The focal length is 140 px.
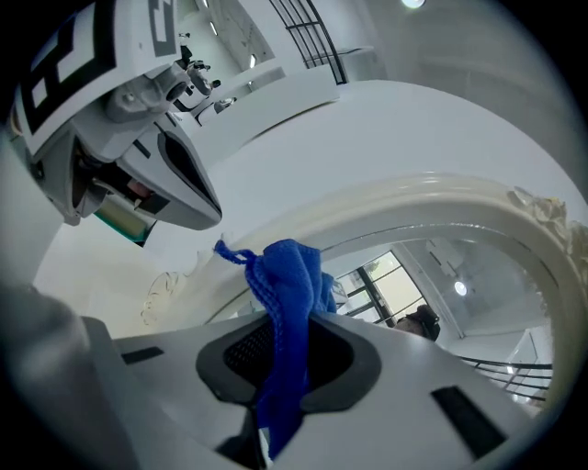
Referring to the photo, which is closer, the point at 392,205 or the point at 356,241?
the point at 392,205

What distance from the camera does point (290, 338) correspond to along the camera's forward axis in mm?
75

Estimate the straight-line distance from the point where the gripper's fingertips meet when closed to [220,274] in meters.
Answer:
0.086

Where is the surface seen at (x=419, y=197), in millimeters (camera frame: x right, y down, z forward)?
(111, -35, 96)

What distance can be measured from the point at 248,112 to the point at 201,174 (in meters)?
0.866

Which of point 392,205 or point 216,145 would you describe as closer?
point 392,205

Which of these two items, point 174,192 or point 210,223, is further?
point 210,223

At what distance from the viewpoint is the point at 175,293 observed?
0.168 m

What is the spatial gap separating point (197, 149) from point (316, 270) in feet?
3.374

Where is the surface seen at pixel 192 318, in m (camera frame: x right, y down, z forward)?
(-0.136, 0.109, 0.146)

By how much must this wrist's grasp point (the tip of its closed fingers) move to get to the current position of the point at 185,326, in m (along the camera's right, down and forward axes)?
(-0.145, 0.071, 0.037)

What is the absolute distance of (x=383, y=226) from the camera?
11.7 centimetres

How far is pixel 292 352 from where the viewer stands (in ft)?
0.237

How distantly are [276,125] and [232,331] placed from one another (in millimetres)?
1002

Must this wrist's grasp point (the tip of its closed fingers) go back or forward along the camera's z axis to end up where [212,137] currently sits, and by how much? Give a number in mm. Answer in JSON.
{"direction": "forward", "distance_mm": 558}

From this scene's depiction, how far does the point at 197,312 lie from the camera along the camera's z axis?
14.6 centimetres

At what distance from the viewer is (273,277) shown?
0.305 feet

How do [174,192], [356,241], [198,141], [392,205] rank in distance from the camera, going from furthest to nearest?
1. [198,141]
2. [356,241]
3. [392,205]
4. [174,192]

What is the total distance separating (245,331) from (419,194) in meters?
0.170

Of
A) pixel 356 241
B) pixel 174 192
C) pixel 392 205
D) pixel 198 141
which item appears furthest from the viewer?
pixel 198 141

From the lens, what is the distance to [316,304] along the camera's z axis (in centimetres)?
9.7

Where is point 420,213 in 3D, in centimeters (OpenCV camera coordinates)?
(11.5, -2.2, 10.0)

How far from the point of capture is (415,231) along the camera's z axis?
0.377 feet

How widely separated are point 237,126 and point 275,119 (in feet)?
0.758

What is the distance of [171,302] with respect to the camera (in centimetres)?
16.1

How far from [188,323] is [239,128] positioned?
959mm

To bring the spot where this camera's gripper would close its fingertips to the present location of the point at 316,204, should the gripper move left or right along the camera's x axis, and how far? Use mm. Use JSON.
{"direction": "right", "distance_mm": 30}
